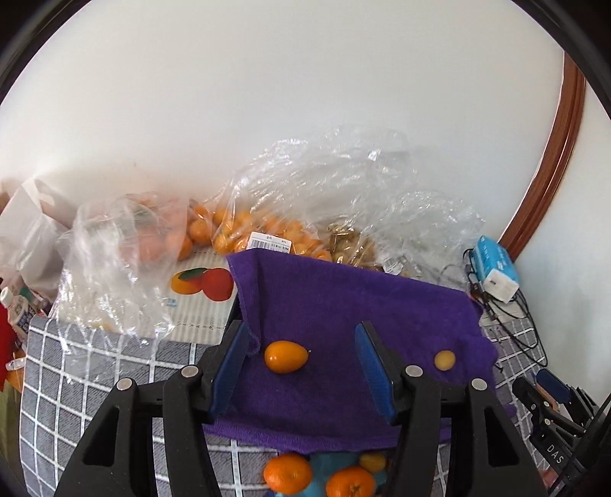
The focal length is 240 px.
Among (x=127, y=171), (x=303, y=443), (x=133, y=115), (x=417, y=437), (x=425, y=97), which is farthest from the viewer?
(x=127, y=171)

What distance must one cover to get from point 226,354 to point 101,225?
0.27 meters

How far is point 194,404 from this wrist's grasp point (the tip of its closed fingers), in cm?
7.8

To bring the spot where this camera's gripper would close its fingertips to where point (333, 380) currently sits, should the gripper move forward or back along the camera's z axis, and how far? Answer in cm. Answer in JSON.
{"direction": "forward", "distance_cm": 8.7}

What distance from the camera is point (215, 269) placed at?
297mm

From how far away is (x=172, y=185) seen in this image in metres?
0.33

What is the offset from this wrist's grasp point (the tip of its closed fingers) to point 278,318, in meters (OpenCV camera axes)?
(-0.025, 0.025, 0.128)

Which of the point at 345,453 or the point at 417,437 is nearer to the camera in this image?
the point at 417,437

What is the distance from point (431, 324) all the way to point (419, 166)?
260 mm

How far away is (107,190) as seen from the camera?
0.998 ft

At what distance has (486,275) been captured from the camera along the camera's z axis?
366 mm

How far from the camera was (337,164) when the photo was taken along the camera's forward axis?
304 mm

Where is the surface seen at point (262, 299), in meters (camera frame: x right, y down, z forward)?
(-0.044, 0.039, 0.262)

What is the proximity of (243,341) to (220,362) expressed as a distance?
0.076 feet

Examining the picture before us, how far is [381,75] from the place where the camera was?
0.24 metres

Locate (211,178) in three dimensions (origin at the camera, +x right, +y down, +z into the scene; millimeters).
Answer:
(-141, -135, 331)

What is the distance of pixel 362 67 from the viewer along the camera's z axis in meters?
0.23

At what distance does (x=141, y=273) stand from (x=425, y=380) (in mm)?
266

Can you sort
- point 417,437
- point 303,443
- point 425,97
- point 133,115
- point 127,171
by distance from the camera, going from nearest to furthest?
point 417,437, point 303,443, point 133,115, point 425,97, point 127,171

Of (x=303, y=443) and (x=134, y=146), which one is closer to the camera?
(x=303, y=443)

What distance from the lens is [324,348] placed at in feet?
0.80

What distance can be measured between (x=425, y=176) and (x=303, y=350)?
0.35 m

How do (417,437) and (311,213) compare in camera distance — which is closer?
(417,437)

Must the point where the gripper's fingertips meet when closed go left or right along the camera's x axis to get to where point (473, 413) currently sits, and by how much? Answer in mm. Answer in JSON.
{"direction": "right", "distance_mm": 54}

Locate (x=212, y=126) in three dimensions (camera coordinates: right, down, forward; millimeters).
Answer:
(-127, -199, 279)

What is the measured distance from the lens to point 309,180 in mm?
313

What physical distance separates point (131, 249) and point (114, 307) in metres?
0.07
